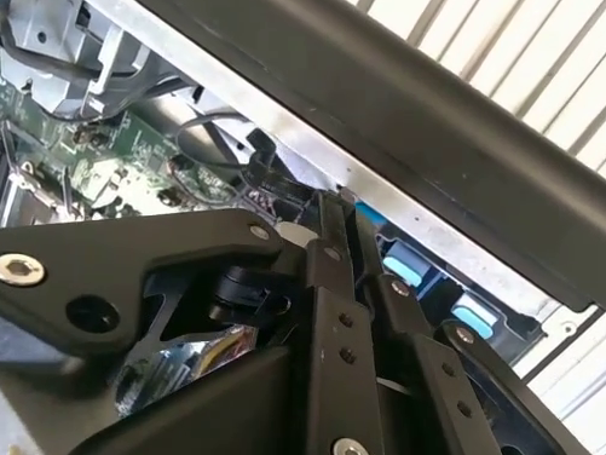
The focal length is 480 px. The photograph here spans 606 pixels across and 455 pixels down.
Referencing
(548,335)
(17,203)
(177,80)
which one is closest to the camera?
(548,335)

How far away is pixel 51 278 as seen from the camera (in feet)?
0.24

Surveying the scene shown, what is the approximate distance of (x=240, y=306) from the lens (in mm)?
112

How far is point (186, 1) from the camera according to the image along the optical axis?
0.17m

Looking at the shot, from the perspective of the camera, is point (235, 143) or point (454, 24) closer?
point (454, 24)

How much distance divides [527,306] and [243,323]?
98 millimetres

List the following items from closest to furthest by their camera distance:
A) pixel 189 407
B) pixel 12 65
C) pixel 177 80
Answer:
pixel 189 407 < pixel 177 80 < pixel 12 65

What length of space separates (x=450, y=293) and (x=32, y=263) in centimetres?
16.8

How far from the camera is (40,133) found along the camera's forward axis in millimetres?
398

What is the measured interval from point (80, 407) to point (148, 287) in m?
0.03

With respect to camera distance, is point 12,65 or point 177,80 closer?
point 177,80

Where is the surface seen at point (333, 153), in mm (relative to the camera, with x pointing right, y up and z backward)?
(10, 25, -162)

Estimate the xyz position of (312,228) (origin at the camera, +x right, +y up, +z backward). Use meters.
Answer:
(0.003, 0.000, -0.143)

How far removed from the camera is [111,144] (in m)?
0.38

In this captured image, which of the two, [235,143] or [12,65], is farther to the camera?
[235,143]

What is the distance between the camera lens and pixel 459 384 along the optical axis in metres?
0.09

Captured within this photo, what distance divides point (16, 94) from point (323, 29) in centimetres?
34.0

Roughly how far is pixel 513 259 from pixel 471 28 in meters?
0.19

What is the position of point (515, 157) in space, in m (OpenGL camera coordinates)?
(0.066, 0.021, -0.145)

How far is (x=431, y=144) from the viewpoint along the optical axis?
0.491 ft

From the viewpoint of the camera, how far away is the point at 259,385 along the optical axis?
79mm

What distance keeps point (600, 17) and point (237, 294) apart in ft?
0.90

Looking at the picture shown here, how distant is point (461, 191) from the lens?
150 mm
